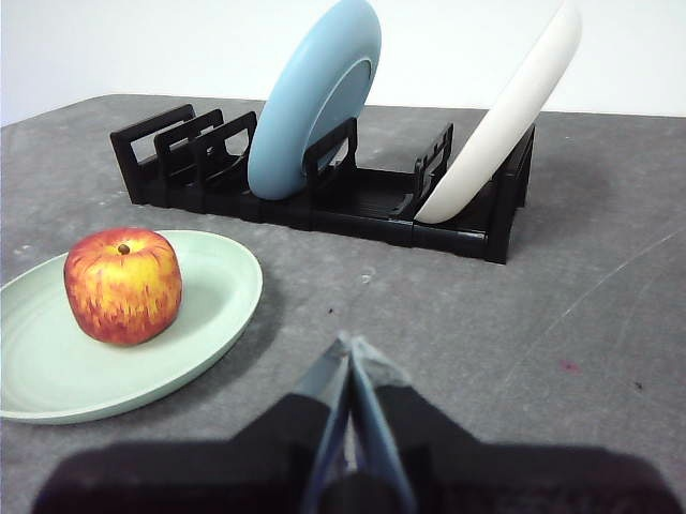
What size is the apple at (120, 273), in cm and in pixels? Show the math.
Actual size ≈ 7.7 cm
Edges: (110, 230), (138, 343)
Apparent size = √((138 - 110)² + (343 - 230)²) = 116 px
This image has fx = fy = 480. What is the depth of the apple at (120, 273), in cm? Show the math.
Depth = focal length · actual size / apparent size = 480 · 7.7 / 116 = 31.9 cm
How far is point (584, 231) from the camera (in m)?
0.42
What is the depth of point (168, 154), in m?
0.51
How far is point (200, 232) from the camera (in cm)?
40.7
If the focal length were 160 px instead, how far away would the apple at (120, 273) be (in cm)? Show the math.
Depth = focal length · actual size / apparent size = 160 · 7.7 / 116 = 10.6 cm
